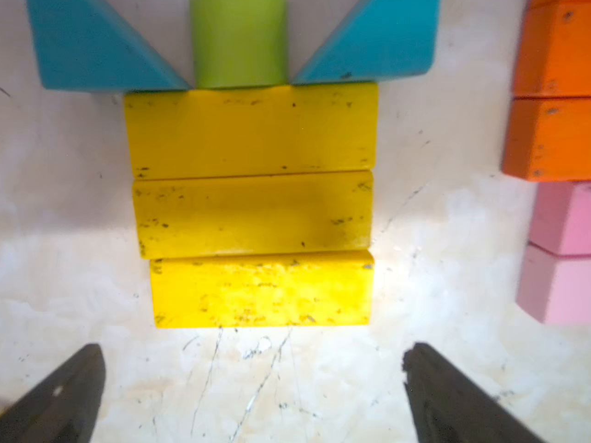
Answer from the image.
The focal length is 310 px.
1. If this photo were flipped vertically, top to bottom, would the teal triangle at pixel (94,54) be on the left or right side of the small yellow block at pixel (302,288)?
left
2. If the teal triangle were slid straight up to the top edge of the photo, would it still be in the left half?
yes
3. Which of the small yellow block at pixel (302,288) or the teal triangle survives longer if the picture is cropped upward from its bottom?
the teal triangle
